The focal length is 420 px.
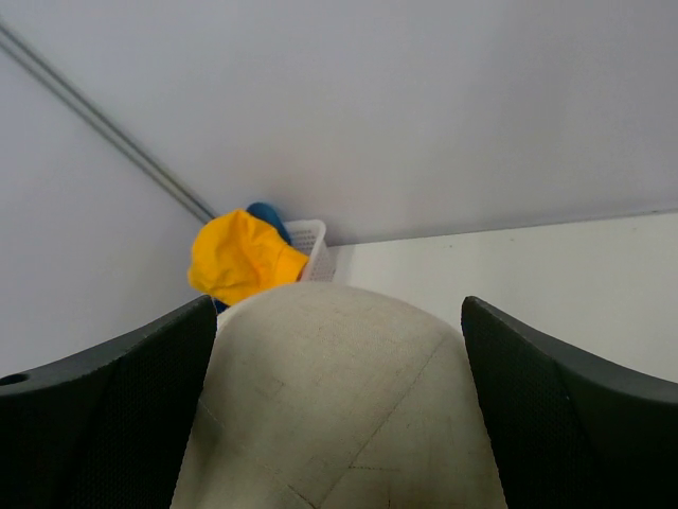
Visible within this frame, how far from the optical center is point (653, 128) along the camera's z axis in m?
0.478

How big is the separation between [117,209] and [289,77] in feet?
1.440

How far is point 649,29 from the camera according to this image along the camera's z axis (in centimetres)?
39.9

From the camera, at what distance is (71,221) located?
2.333 feet

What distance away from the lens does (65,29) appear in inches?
23.72

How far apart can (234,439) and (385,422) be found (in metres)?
0.042

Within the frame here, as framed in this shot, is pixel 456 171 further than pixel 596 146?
Yes

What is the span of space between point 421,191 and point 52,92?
643mm

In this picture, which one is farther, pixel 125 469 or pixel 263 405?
pixel 263 405

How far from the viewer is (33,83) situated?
67.3 centimetres

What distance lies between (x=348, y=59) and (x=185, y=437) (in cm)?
49.9

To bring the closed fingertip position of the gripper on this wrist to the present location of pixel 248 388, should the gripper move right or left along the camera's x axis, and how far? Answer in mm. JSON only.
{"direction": "left", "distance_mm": 27}

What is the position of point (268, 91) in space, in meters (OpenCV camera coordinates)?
(-0.108, -0.237, 0.594)

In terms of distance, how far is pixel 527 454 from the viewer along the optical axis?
10.0cm

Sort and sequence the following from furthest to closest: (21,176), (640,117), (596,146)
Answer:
(21,176)
(596,146)
(640,117)

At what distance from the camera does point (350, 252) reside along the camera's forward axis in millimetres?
827

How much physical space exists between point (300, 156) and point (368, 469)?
0.628 m

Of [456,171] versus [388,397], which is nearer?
[388,397]

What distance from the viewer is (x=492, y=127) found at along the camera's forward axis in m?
0.539

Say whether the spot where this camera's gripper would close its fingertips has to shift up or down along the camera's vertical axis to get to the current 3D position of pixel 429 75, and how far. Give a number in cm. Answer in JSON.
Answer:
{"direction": "up", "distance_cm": 23.8}

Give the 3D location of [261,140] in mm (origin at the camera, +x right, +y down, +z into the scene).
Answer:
(-136, -192, 683)

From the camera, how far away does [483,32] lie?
445 millimetres

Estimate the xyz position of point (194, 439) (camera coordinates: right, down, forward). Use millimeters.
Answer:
(-45, 55, 123)

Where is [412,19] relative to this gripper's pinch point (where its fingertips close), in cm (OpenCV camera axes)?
(7.7, -27.9, 30.5)

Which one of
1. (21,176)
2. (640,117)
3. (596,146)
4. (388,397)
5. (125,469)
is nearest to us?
(125,469)

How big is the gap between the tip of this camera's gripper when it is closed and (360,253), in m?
0.662

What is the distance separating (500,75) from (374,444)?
0.486 meters
